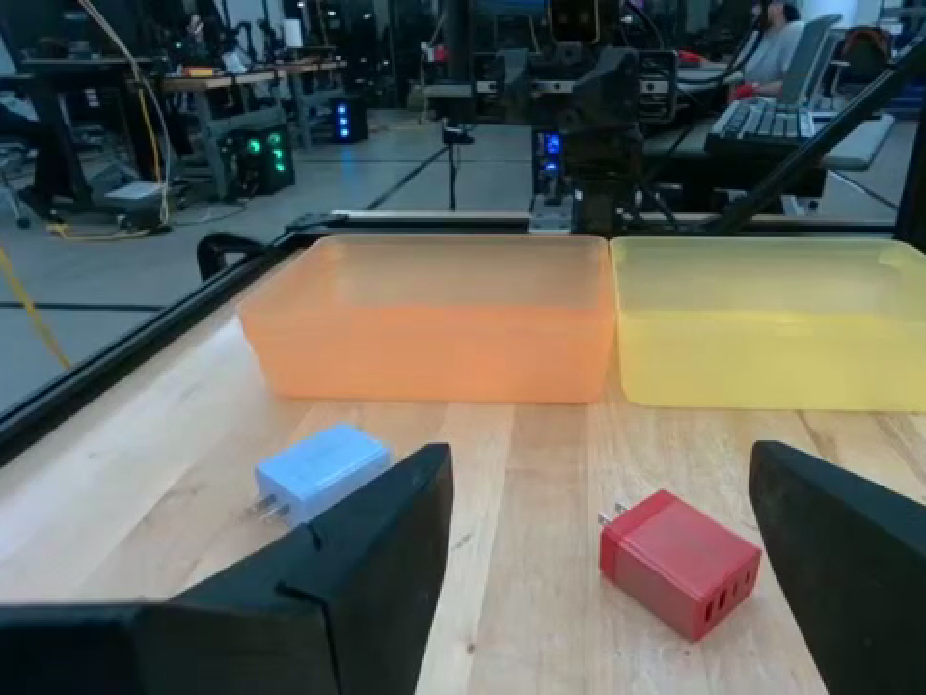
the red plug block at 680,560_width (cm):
6
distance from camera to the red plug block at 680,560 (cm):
26
